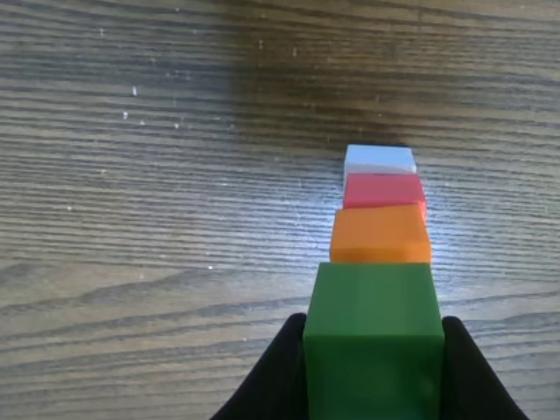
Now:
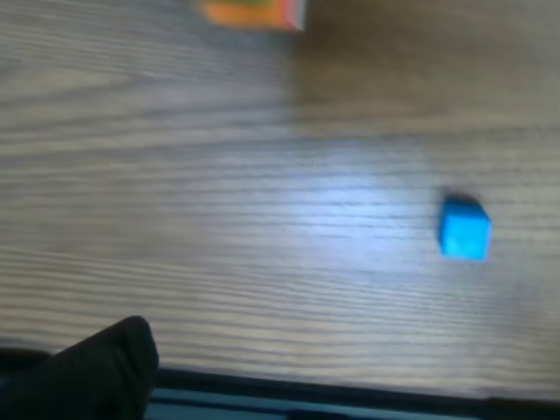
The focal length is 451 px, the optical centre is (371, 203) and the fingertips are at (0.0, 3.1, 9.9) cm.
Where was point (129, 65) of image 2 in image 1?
[177, 257]
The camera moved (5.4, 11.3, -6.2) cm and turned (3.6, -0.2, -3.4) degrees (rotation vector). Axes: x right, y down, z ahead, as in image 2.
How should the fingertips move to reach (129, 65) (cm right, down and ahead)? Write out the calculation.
In image 1: (177, 257)
Lens distortion: small
With the camera's turn undone = (177, 257) rotated by (-3.6, 0.2, 3.4) degrees = (173, 274)
Parallax in y = 274 - 65 = 209 px
Pixels from centre = 274 - 203 = 71 px
Depth = (focal length · move down - pixels from centre · move ahead) / parallax = (451 · 11.3 - 71 · (-6.2)) / 209 = (5096.3 - (-440.2)) / 209 = 5536.5 / 209 = 26.5 cm
Right of the camera = (x - centre x) · depth / focal length = (129 - 371) · 26.5 / 451 = -14.2 cm
Down from the camera = (y - centre y) · depth / focal length = (65 - 203) · 26.5 / 451 = -8.1 cm
Offset = (right, down, depth) - fingertips = (-14.2, -8.1, 26.5) - (0.0, 3.1, 9.9) = (-14.2, -11.2, 16.6) cm
If I closed now, would that point be between the fingertips? no
